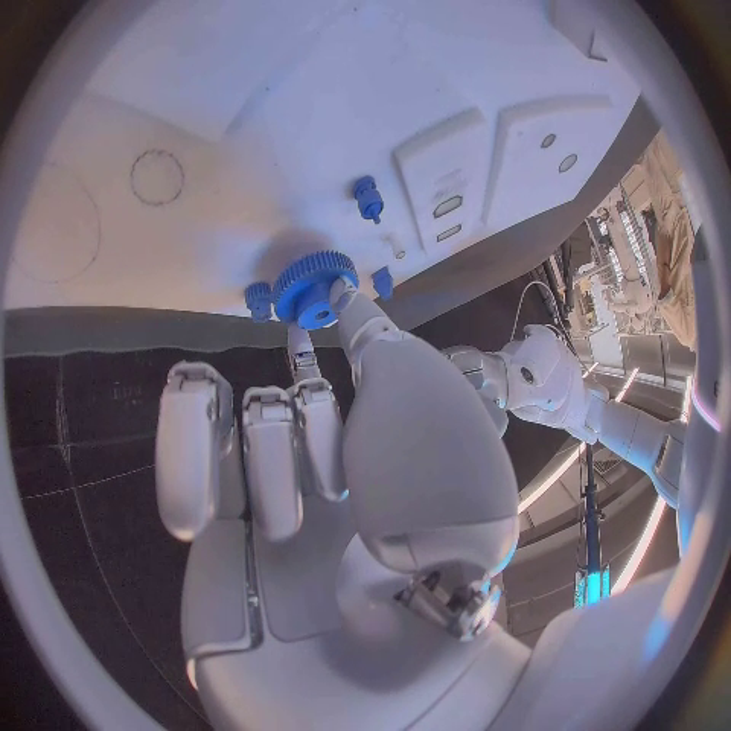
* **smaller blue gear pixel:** x=256, y=294
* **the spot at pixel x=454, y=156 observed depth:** 3.3 in.
